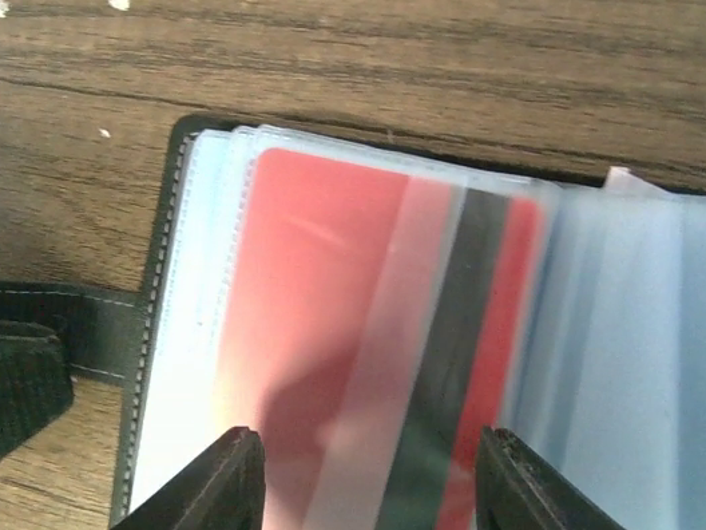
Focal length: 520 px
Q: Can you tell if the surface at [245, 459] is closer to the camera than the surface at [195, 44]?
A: yes
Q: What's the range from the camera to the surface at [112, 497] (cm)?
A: I'd estimate 12.2 cm.
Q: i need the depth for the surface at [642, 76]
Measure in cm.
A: I'd estimate 9.8 cm.
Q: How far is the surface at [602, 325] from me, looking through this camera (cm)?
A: Somewhere near 8.9 cm.
